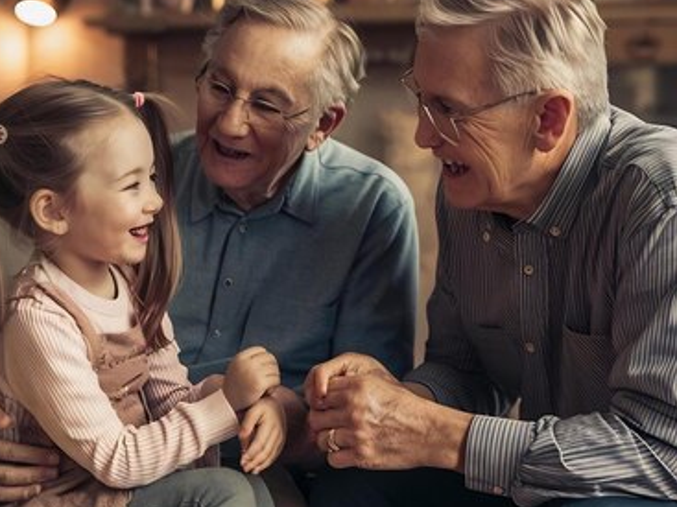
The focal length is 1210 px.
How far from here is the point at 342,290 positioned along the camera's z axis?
2011 mm

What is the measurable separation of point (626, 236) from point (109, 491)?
0.72m

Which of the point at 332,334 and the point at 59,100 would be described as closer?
the point at 59,100

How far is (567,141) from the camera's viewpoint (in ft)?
5.35

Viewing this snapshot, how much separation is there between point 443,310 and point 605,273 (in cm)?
41

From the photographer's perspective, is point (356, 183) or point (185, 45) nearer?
point (356, 183)

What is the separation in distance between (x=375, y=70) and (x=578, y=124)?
143 inches

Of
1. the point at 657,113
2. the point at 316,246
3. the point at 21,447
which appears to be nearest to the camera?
the point at 21,447

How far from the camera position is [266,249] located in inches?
80.2

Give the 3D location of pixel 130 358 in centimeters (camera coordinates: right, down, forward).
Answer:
(-28, 14, 161)

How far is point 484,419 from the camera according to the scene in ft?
4.91

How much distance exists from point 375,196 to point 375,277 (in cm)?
14

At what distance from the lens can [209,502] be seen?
4.91ft

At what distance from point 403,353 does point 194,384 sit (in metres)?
0.35

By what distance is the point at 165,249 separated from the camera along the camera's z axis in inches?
68.4

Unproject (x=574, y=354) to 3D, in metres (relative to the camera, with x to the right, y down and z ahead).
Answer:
(0.32, 0.14, 1.64)

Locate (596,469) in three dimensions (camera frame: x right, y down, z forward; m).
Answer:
(0.30, 0.25, 1.43)

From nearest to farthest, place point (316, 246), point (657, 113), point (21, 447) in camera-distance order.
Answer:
point (21, 447)
point (316, 246)
point (657, 113)

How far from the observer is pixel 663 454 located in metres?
1.43

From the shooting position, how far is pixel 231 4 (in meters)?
1.97

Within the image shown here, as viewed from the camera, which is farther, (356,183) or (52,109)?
(356,183)

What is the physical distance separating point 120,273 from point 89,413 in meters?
0.28

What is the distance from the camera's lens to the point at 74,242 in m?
1.57
